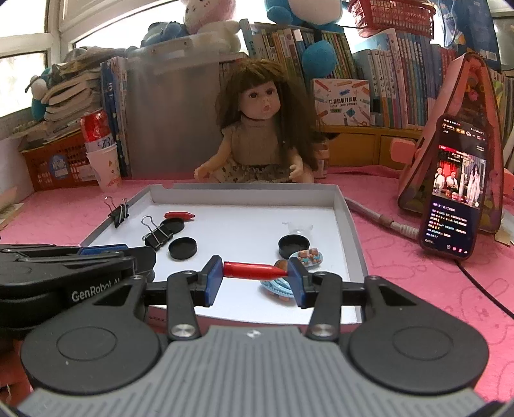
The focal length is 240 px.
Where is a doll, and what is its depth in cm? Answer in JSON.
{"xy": [266, 119], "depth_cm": 37.6}
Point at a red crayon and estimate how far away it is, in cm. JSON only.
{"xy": [172, 215], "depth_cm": 32.6}
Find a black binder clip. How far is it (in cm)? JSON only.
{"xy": [157, 238], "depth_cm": 27.7}
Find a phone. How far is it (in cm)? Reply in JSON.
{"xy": [452, 213], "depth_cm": 20.7}
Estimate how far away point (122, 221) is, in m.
0.308
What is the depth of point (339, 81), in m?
0.406
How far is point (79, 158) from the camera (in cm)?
49.4
